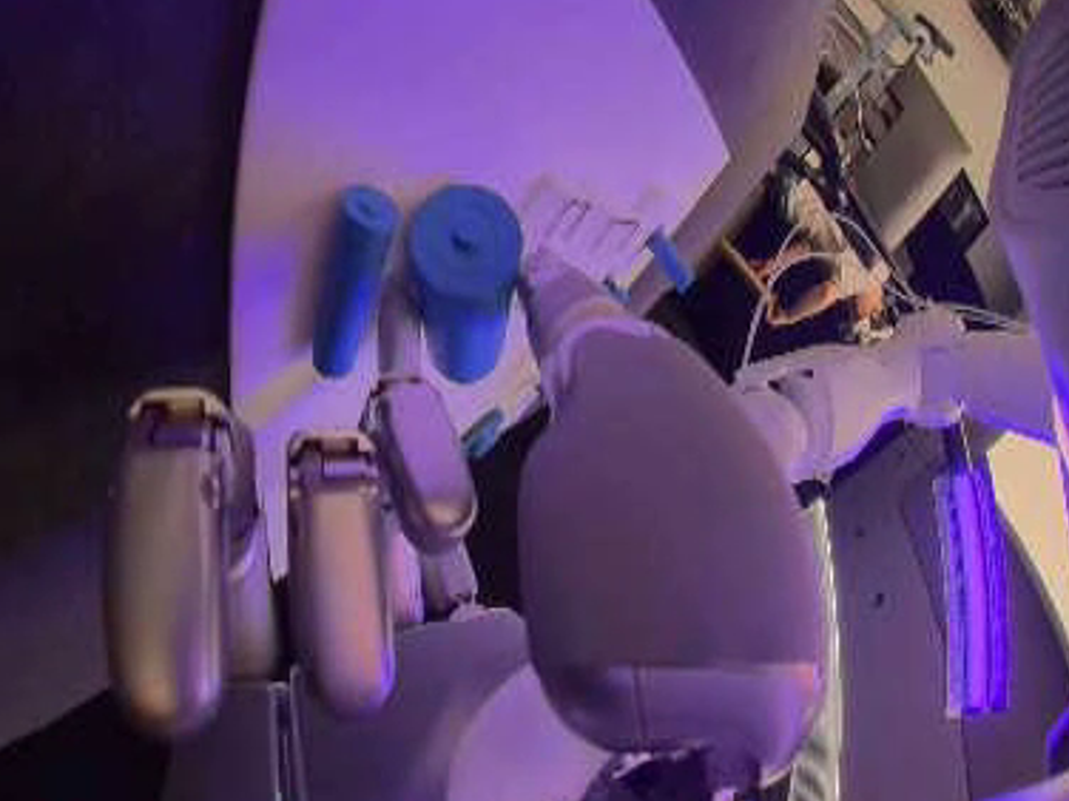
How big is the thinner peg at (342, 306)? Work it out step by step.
Real size ≈ 5.1 cm
Edges: (323, 376), (375, 187)
Size in pixels = √((375 − 323)² + (376 − 187)²) = 196 px
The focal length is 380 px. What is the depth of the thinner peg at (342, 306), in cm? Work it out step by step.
Distance from the camera = focal length × real size ÷ size in pixels = 380 × 5.1 ÷ 196 = 9.9 cm
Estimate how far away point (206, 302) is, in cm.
8.1
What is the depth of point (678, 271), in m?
0.253
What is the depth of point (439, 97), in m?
0.083
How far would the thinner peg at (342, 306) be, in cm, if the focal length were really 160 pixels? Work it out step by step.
Distance from the camera = focal length × real size ÷ size in pixels = 160 × 5.1 ÷ 196 = 4.2 cm
